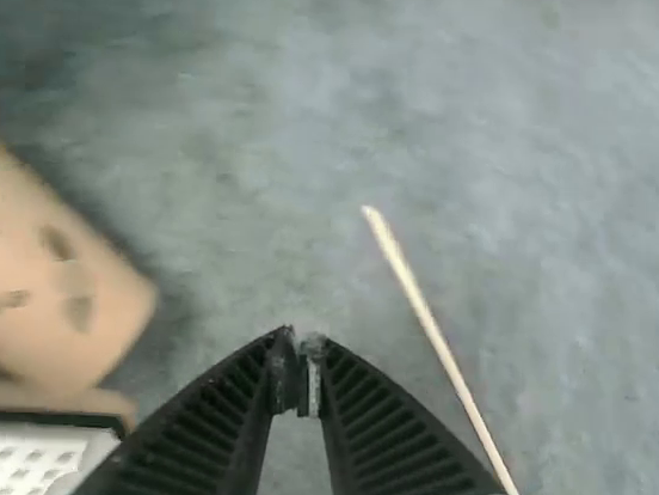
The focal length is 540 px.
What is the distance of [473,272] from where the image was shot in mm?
284

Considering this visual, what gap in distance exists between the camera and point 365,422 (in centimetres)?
10.2

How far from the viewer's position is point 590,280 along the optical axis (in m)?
0.31

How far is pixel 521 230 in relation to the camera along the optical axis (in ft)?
0.96

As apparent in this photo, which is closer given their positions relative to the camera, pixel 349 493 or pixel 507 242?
pixel 349 493

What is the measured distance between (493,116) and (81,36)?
201mm

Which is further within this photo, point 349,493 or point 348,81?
point 348,81

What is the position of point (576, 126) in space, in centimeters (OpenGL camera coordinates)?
(13.6, 6.7, -30.3)

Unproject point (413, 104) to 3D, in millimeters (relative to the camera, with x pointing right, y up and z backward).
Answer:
(43, 72, -276)

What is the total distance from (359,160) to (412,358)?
10.4 centimetres

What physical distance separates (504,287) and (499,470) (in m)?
0.10

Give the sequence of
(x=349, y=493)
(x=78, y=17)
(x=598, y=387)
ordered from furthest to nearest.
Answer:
(x=598, y=387)
(x=78, y=17)
(x=349, y=493)

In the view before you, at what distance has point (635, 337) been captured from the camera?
1.037 ft

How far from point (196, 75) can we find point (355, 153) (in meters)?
0.08

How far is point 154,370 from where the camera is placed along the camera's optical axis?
24.3 cm

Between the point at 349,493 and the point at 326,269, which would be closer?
the point at 349,493

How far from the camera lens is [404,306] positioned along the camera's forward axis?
0.904 ft

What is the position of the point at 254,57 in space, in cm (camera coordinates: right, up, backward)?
(-3.5, 8.8, -25.3)

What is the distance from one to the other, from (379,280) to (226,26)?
0.457 ft

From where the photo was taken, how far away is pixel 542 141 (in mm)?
297

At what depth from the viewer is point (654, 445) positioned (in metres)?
0.32

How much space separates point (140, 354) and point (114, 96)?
114mm

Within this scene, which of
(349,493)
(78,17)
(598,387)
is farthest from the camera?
(598,387)
